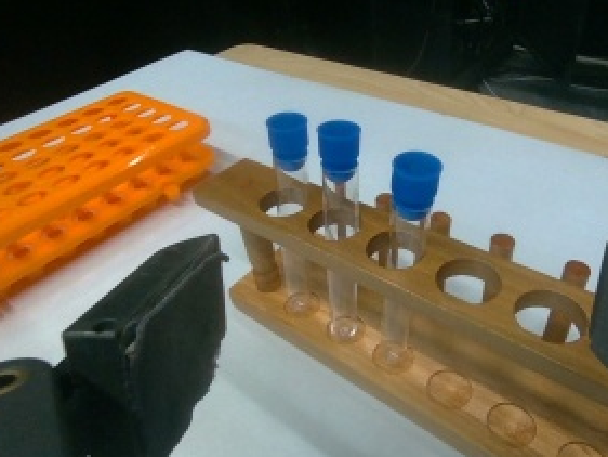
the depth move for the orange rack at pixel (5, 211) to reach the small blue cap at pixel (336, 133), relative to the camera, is closer
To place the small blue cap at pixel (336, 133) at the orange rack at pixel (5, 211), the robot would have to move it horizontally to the left in the image.
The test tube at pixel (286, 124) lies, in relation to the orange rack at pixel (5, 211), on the right side of it in the image.
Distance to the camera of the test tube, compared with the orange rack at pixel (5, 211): closer.
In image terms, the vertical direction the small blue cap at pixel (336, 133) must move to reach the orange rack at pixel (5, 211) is down.
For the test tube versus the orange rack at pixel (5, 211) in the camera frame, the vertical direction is up.
